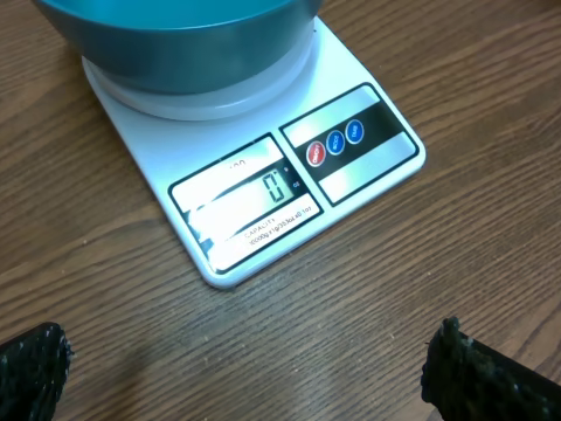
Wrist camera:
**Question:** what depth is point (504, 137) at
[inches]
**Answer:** It's 10in away.

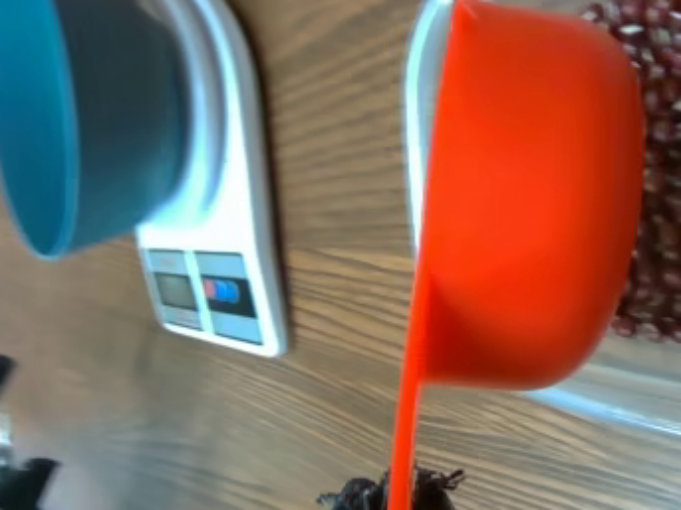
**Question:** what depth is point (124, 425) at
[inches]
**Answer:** It's 25in away.

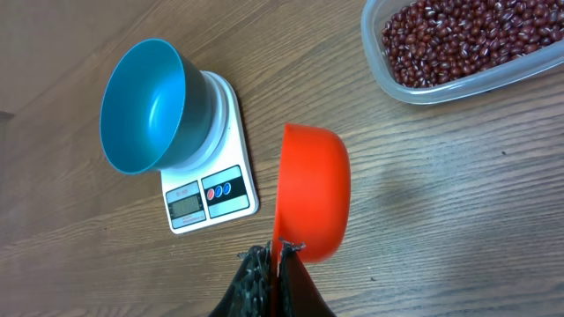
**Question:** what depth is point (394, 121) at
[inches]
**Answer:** It's 11in away.

